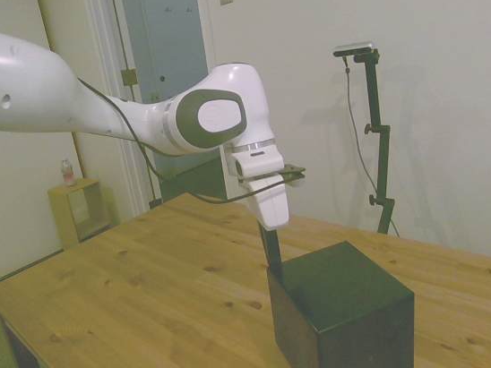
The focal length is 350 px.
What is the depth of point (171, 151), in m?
0.56
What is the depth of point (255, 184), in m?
0.50
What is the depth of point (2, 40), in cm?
36.8
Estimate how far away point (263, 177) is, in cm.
51.1
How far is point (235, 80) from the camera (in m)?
0.54
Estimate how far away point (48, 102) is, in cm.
38.9
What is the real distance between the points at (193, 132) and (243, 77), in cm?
12.6
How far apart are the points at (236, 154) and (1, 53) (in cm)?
32.3
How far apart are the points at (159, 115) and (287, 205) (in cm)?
23.4
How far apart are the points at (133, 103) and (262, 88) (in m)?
0.21
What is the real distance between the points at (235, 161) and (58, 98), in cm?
25.6
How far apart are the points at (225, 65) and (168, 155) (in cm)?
17.9
